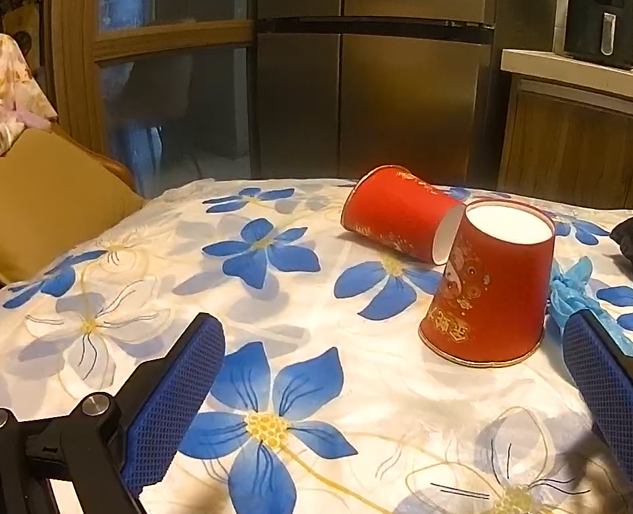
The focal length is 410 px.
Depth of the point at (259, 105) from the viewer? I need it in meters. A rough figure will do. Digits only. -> 1.19
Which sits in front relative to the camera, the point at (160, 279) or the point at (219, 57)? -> point at (160, 279)
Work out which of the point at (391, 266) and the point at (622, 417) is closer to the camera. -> point at (622, 417)
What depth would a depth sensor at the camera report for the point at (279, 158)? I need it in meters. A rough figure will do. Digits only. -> 1.22
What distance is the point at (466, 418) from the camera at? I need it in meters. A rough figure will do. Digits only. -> 0.19
